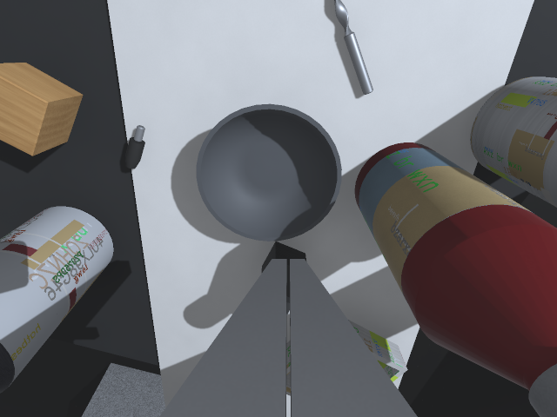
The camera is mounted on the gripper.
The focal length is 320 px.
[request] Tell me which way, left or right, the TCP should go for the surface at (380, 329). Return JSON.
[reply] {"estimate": "right"}
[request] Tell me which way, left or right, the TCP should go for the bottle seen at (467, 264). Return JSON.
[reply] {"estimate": "right"}
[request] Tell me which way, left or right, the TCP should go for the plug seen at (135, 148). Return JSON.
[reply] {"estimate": "left"}
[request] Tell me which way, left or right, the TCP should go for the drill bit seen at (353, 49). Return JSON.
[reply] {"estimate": "right"}
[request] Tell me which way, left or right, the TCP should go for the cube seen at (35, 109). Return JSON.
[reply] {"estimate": "left"}
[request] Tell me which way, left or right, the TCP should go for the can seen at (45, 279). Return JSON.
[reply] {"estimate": "left"}
